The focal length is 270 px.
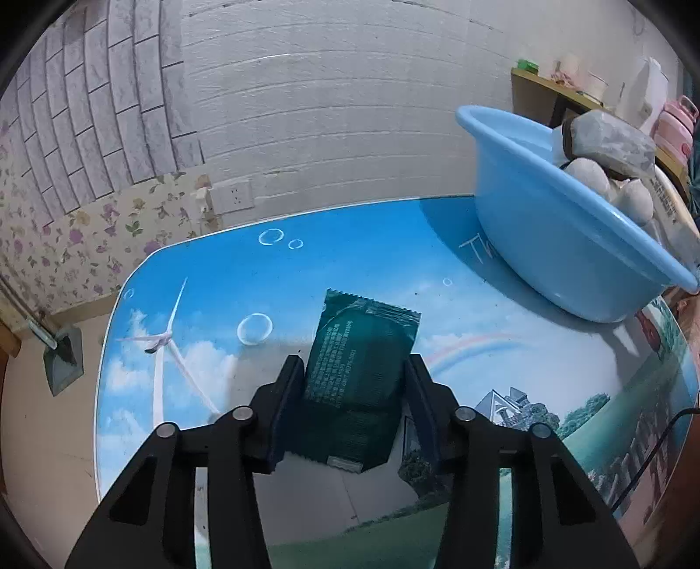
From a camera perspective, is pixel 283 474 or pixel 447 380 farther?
pixel 447 380

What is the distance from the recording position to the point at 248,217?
2.401 ft

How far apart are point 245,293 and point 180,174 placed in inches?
24.10

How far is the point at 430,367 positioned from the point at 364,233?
12.0cm

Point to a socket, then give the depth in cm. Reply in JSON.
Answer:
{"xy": [232, 197], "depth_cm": 66.4}

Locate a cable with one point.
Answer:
[648, 455]

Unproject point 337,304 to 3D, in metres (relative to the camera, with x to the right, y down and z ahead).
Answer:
(-0.006, 0.005, 0.124)

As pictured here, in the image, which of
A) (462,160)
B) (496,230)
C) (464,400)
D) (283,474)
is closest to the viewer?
(283,474)

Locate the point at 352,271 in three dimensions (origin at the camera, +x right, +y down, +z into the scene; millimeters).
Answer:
(1, -15, 188)

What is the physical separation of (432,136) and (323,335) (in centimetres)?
79.1

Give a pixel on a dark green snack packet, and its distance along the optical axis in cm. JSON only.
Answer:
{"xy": [357, 372], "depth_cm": 11.5}

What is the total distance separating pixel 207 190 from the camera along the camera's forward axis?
2.020 ft

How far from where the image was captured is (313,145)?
2.048 feet

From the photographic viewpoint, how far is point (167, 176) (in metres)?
0.53

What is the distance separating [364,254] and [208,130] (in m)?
0.58

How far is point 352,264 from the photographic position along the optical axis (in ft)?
0.63

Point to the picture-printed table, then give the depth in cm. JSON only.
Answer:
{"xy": [333, 263], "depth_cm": 19.3}

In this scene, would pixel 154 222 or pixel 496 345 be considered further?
pixel 154 222

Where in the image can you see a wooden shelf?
(565, 92)

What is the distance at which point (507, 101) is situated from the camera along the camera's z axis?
61.0 cm

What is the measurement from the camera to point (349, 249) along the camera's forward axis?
0.663 ft

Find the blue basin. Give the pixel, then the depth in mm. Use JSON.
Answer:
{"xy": [569, 245], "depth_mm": 119}

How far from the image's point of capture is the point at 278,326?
158 millimetres
